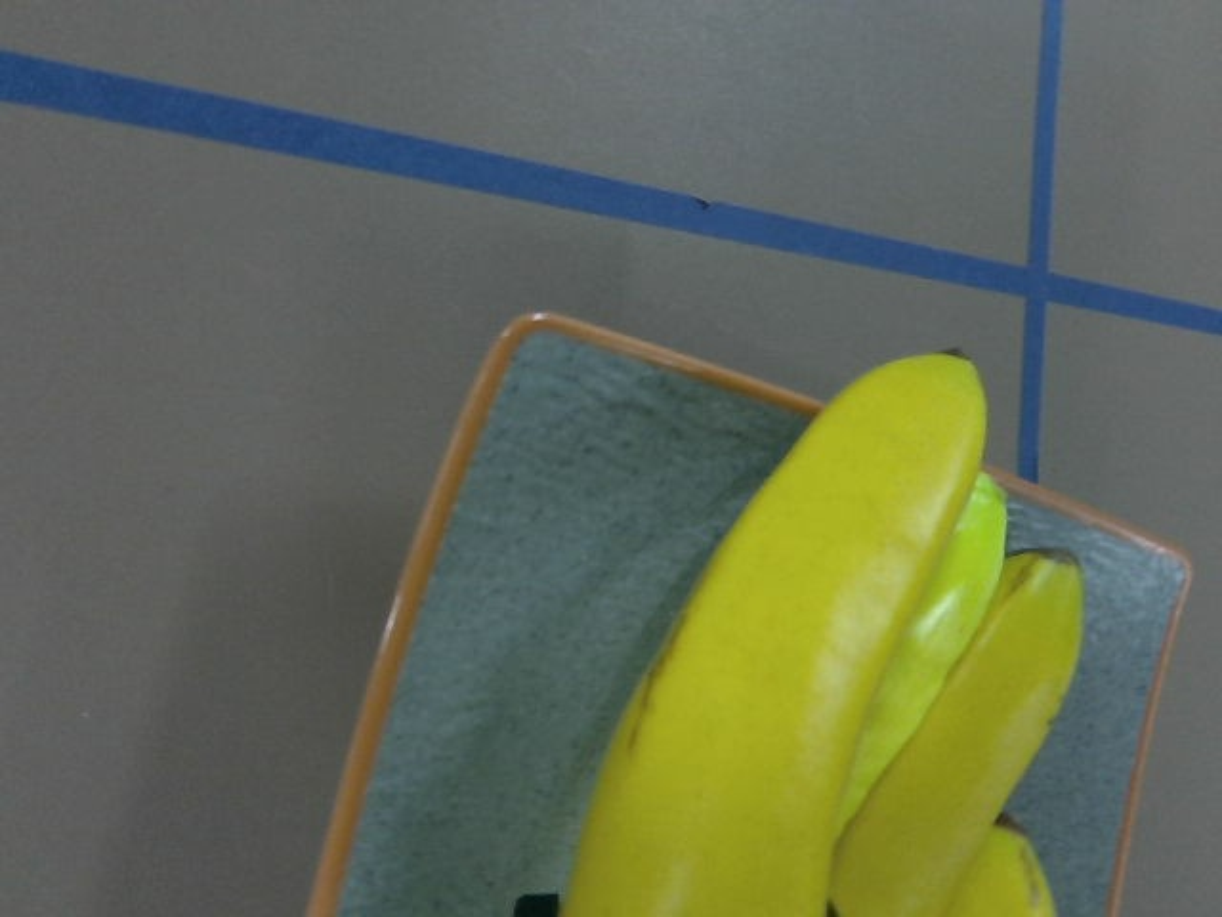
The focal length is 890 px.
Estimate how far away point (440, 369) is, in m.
0.217
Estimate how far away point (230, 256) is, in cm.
19.7
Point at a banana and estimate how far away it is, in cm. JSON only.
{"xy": [711, 820], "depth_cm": 11.6}
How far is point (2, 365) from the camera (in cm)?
17.9
